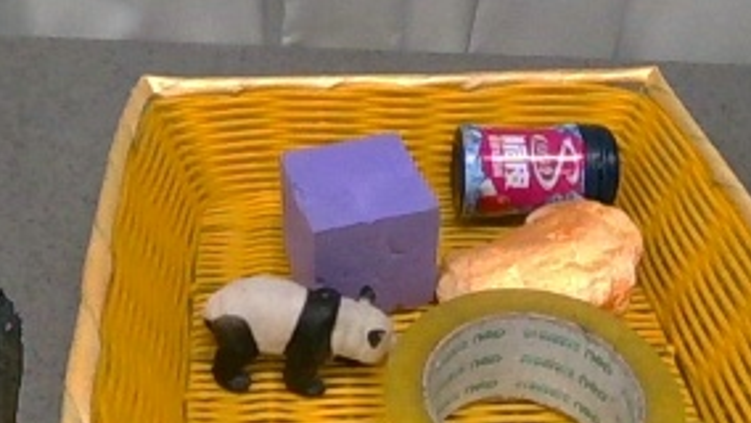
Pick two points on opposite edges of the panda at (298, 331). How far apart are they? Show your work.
Physical span ≈ 4.3 cm
Edge pixels: (296, 389), (300, 286)
Span in pixels = √((300 - 296)² + (389 - 286)²) = 103 px
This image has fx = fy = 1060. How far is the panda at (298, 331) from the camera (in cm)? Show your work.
Depth = focal length × physical span / span in pixels = 1060 × 4.3 / 103 = 44.3 cm
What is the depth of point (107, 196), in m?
0.452
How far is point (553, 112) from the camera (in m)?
0.566
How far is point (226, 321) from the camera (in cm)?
43.3
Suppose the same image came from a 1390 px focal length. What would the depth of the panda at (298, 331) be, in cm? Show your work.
Depth = focal length × physical span / span in pixels = 1390 × 4.3 / 103 = 58.0 cm
